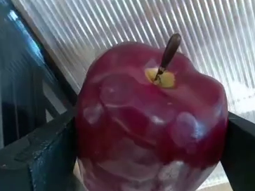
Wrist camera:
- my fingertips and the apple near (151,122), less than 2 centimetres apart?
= No
